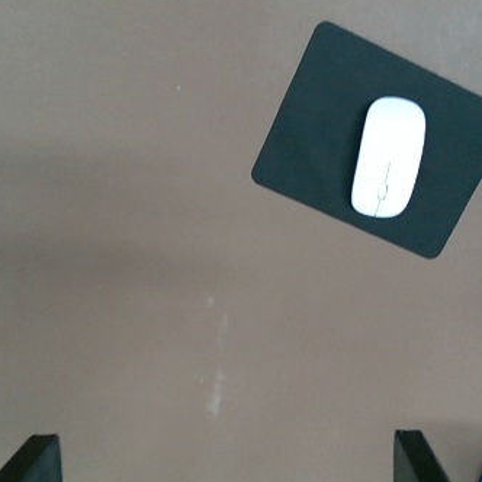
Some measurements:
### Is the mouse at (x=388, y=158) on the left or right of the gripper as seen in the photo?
right

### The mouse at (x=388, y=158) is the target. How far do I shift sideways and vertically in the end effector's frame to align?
right 125mm / up 96mm

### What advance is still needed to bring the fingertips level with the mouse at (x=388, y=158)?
375mm

